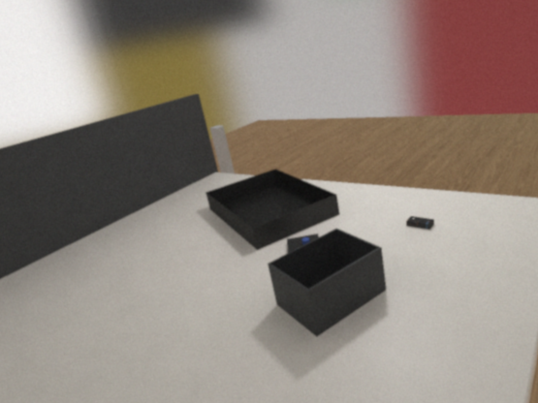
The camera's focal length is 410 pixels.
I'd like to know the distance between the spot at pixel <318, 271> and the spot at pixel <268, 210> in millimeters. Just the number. 361
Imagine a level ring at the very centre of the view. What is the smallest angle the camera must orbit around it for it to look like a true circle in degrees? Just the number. 68
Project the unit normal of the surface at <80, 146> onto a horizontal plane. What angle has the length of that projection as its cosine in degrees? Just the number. 0
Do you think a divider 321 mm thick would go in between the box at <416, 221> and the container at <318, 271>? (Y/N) N
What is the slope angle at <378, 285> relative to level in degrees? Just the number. 90
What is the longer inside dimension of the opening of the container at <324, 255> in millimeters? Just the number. 140
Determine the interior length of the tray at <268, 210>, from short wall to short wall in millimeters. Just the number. 309
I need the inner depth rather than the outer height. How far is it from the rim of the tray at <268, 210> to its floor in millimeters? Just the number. 50
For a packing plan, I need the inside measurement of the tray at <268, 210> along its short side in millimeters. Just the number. 214
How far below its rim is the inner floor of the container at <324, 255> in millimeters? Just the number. 76
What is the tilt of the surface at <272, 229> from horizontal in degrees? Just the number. 90
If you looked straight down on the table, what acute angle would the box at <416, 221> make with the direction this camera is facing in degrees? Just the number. 43
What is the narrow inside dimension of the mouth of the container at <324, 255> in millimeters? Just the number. 102
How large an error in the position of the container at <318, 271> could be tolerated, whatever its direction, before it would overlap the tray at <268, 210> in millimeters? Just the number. 181
